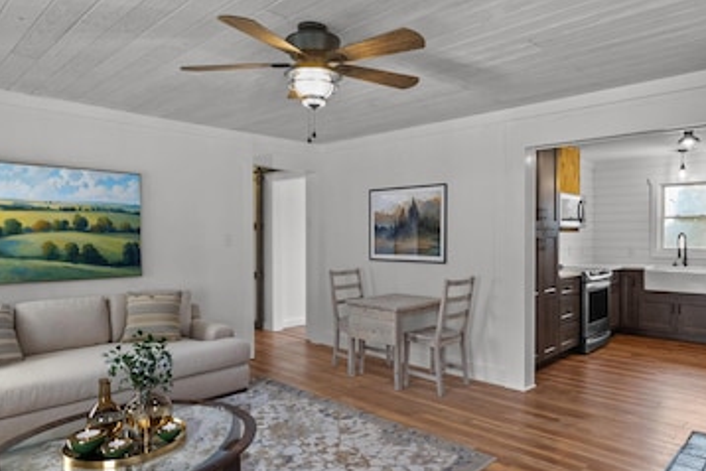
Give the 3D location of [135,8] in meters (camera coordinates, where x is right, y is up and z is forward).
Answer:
(-1.01, 1.08, 2.63)

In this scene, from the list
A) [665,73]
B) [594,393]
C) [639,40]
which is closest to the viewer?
[639,40]

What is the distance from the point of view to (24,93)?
173 inches

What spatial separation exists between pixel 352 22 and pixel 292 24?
11.7 inches

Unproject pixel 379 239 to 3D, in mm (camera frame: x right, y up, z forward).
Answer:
(335, -45, 5611)

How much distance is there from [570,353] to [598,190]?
2904 mm

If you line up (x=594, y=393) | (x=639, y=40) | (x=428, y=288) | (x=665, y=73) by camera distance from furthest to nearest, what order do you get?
(x=428, y=288) > (x=594, y=393) > (x=665, y=73) > (x=639, y=40)

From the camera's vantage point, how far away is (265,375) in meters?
5.02

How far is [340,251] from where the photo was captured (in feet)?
20.0

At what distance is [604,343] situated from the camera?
5812mm

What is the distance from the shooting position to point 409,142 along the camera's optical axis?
17.2ft

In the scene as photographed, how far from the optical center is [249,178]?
18.7 feet

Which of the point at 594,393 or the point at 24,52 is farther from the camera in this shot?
the point at 594,393

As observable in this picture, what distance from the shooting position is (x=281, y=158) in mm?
6028

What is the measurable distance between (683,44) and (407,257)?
10.6 feet

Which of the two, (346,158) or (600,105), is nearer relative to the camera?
(600,105)

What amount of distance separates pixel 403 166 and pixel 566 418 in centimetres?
293

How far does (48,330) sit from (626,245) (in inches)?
266

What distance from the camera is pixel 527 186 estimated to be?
14.1ft

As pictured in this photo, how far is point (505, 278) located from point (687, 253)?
11.8 ft

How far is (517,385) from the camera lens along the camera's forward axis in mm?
4312

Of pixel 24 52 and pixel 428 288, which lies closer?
pixel 24 52

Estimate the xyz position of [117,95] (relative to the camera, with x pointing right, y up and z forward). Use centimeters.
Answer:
(-178, 108, 430)
